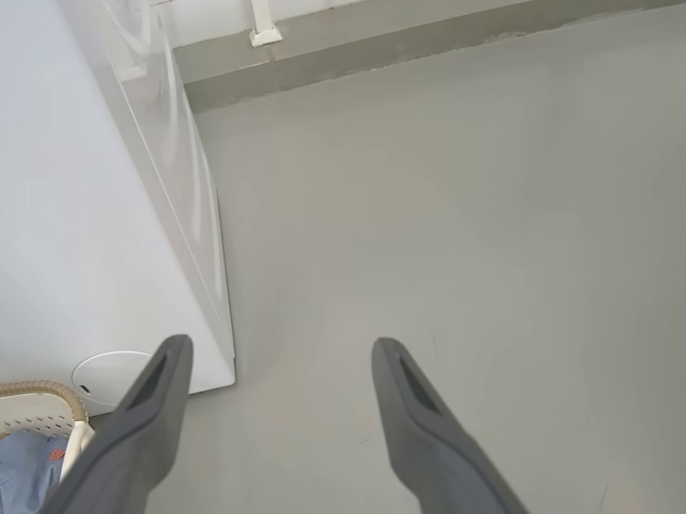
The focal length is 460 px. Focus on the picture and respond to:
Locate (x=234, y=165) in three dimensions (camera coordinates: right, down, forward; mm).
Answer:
(-201, -170, 834)

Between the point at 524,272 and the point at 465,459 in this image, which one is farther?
the point at 524,272

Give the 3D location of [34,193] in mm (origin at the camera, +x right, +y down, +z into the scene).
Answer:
(-206, -43, 277)

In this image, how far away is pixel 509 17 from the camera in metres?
1.078

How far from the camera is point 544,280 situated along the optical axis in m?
0.597

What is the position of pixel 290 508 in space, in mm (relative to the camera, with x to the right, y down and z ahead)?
(-50, 241, 424)

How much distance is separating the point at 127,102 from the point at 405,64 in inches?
33.77

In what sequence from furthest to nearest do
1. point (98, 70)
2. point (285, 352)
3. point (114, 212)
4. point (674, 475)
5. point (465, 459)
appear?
point (285, 352)
point (674, 475)
point (114, 212)
point (98, 70)
point (465, 459)

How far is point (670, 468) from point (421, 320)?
0.855 ft

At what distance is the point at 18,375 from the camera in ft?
1.297

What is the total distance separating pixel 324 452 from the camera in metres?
0.461

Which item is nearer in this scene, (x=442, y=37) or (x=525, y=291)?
(x=525, y=291)

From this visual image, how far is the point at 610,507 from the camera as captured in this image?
416 millimetres

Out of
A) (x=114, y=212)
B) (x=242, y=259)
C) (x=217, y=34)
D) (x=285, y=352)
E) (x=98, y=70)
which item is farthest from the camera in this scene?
(x=217, y=34)

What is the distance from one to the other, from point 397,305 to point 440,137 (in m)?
0.381

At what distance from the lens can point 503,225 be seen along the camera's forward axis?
2.193 ft

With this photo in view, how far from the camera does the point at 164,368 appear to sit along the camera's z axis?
85 millimetres

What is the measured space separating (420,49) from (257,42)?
36.4 cm

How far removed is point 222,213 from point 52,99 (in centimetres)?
49.1

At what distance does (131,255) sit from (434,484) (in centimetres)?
32.0

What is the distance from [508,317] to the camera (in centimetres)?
56.1

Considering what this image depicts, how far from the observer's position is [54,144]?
10.27 inches

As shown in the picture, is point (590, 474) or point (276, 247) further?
point (276, 247)
